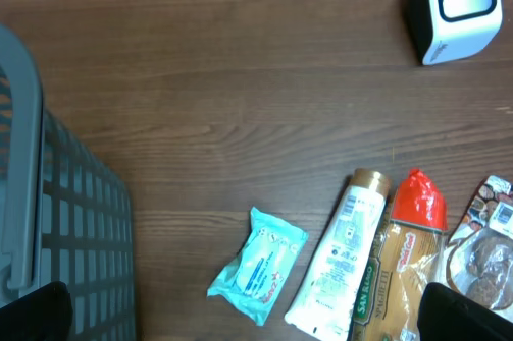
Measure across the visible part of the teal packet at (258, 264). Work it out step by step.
Real span ≈ 12.3 cm
Edges: (235, 307), (282, 220)
Apparent span = √((282 - 235)² + (307 - 220)²) = 99 px
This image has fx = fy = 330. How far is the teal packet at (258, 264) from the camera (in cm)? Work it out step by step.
Distance = focal length · real span / apparent span = 330 · 12.3 / 99 = 41.0 cm
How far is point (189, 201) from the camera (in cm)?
45.7
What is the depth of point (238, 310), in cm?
42.3
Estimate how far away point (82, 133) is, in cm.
49.0
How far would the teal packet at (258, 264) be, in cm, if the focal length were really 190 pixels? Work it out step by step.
Distance = focal length · real span / apparent span = 190 · 12.3 / 99 = 23.6 cm
